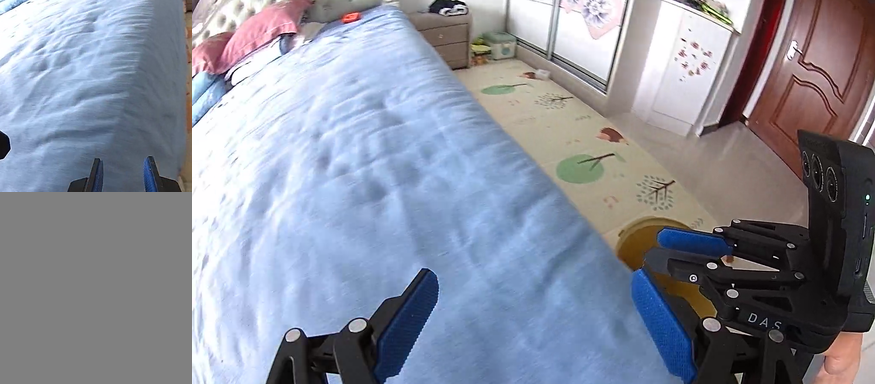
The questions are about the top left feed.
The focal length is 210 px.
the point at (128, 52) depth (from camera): 269 mm
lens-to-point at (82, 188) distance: 91 mm
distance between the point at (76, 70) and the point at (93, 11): 263 mm
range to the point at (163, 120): 259 mm
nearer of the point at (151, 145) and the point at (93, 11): the point at (151, 145)
